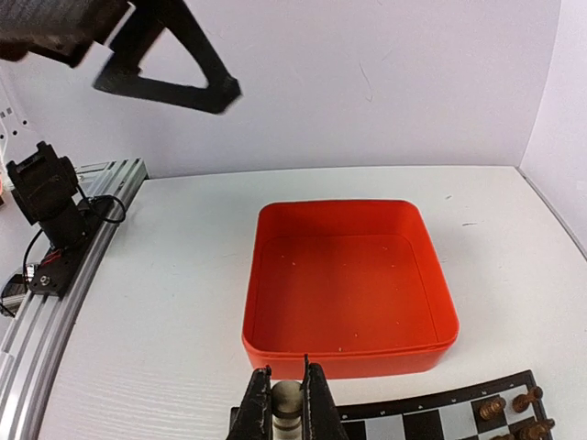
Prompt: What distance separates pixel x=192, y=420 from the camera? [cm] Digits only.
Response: 23.3

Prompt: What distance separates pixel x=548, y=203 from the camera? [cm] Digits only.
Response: 43.9

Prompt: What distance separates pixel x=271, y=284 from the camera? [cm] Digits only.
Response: 34.5

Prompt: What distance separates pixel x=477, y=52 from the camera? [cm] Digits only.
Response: 39.4

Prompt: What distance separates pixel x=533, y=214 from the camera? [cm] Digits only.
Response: 40.0

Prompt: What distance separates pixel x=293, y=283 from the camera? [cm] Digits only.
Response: 34.3

